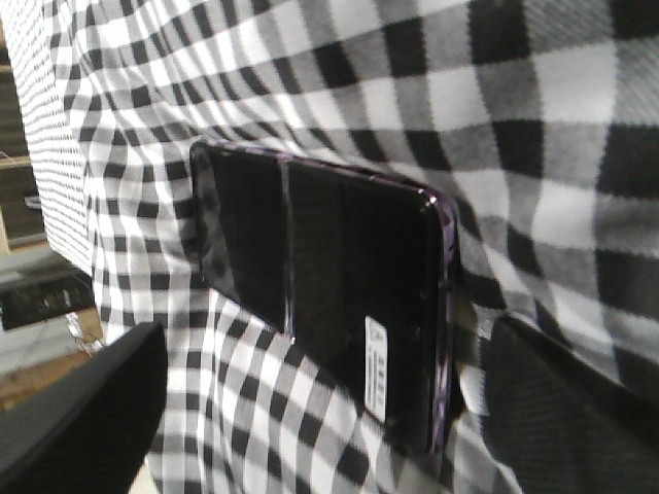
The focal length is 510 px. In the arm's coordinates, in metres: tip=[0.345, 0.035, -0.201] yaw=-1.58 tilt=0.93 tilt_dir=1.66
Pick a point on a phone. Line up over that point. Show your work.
Phone: pixel (335, 252)
Where the gripper would land: (406, 324)
Error right in the picture: about -0.033 m
Error up in the picture: about 0.006 m
Picture right, in the arm's axes = (cos(yaw), sin(yaw)) = (cos(-1.58), sin(-1.58)) = (-0.009, -1.000)
Picture up, in the arm's axes = (-sin(yaw), cos(yaw)) = (1.000, -0.009)
Move = error right * picture right + error up * picture up = -0.033 * (-0.009, -1.000) + 0.006 * (1.000, -0.009) = (0.006, 0.033) m
Goal = tip + move = (0.345, 0.035) + (0.006, 0.033) = (0.351, 0.068) m
Distance to move = sqrt(0.006^2 + 0.033^2) = 0.034 m
Lined up to begin with (within 0.02 m)? 0.034 >= 0.02, so no
